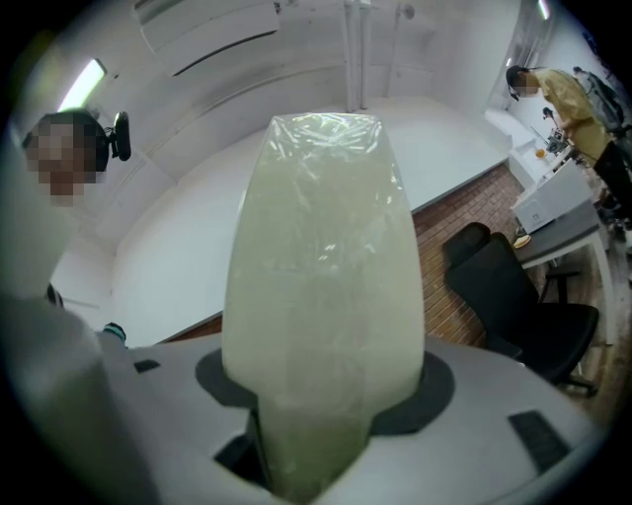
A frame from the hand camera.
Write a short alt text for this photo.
A fisheye view of a white-walled room with a large pale, shiny object in front and two people in the background.
Which is closer to the camera if you compare the surface at (269, 297) and the surface at (401, 144)?
The surface at (269, 297).
Relative to the point @ (322, 277), how far back does the surface at (205, 267) sit? Use cm.
About 76.4 centimetres.
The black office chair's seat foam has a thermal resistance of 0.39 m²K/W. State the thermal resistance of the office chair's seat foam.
0.39 m²K/W
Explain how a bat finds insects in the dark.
Many bats make high-pitched calls and listen for the echoes that bounce off insects.
which one is more distant the surface at (205, 183) or the surface at (196, 295)
The surface at (205, 183).
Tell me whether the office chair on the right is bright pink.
No, it's black.
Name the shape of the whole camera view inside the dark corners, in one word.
Round
